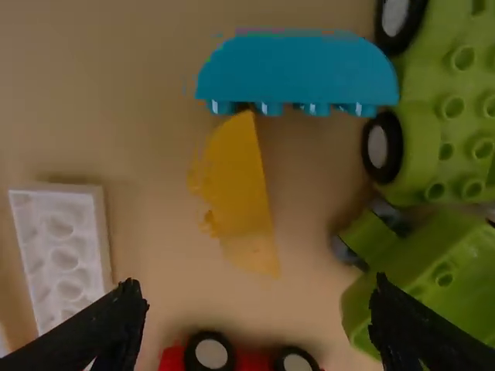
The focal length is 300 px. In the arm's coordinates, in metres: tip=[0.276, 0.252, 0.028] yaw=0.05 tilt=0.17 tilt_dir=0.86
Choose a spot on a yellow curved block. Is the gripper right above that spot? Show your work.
Yellow curved block: pixel (244, 194)
Spot straight below the gripper: (247, 251)
Gap right in the picture: about -0.002 m
Gap up in the picture: about 0.025 m
Picture right, in the arm's axes = (cos(yaw), sin(yaw)) = (cos(0.05), sin(0.05)) = (0.999, 0.050)
Picture up, in the arm's axes = (-sin(yaw), cos(yaw)) = (-0.050, 0.999)
Move = gap right * picture right + gap up * picture up = -0.002 * (0.999, 0.050) + 0.025 * (-0.050, 0.999) = (-0.003, 0.025) m
Goal = tip + move = (0.276, 0.252) + (-0.003, 0.025) = (0.273, 0.277) m
Distance to move = sqrt((-0.003)^2 + 0.025^2) = 0.025 m
Lined up (within 0.02 m)? 0.025 >= 0.02, so no
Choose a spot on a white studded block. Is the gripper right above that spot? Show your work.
White studded block: pixel (63, 250)
Spot straight below the gripper: (247, 251)
Gap right in the picture: about -0.082 m
Gap up in the picture: about -0.008 m
Picture right, in the arm's axes = (cos(yaw), sin(yaw)) = (cos(0.05), sin(0.05)) = (0.999, 0.050)
Picture up, in the arm's axes = (-sin(yaw), cos(yaw)) = (-0.050, 0.999)
Move = gap right * picture right + gap up * picture up = -0.082 * (0.999, 0.050) + (-0.008) * (-0.050, 0.999) = (-0.082, -0.012) m
Goal = tip + move = (0.276, 0.252) + (-0.082, -0.012) = (0.194, 0.240) m
Distance to move = sqrt((-0.082)^2 + (-0.012)^2) = 0.083 m
Lined up (within 0.02 m)? 0.083 >= 0.02, so no
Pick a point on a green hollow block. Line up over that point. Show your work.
Green hollow block: pixel (425, 282)
Spot straight below the gripper: (247, 251)
Gap right in the picture: about 0.064 m
Gap up in the picture: about -0.006 m
Picture right, in the arm's axes = (cos(yaw), sin(yaw)) = (cos(0.05), sin(0.05)) = (0.999, 0.050)
Picture up, in the arm's axes = (-sin(yaw), cos(yaw)) = (-0.050, 0.999)
Move = gap right * picture right + gap up * picture up = 0.064 * (0.999, 0.050) + (-0.006) * (-0.050, 0.999) = (0.064, -0.003) m
Goal = tip + move = (0.276, 0.252) + (0.064, -0.003) = (0.340, 0.249) m
Distance to move = sqrt(0.064^2 + (-0.003)^2) = 0.064 m
Lined up before moving (within 0.02 m)? 0.064 >= 0.02, so no
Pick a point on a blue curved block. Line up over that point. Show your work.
Blue curved block: pixel (298, 73)
Spot straight below the gripper: (247, 251)
Gap right in the picture: about 0.016 m
Gap up in the picture: about 0.066 m
Picture right, in the arm's axes = (cos(yaw), sin(yaw)) = (cos(0.05), sin(0.05)) = (0.999, 0.050)
Picture up, in the arm's axes = (-sin(yaw), cos(yaw)) = (-0.050, 0.999)
Move = gap right * picture right + gap up * picture up = 0.016 * (0.999, 0.050) + 0.066 * (-0.050, 0.999) = (0.013, 0.067) m
Goal = tip + move = (0.276, 0.252) + (0.013, 0.067) = (0.289, 0.319) m
Distance to move = sqrt(0.013^2 + 0.067^2) = 0.068 m
Lined up before moving (within 0.02 m)? 0.068 >= 0.02, so no
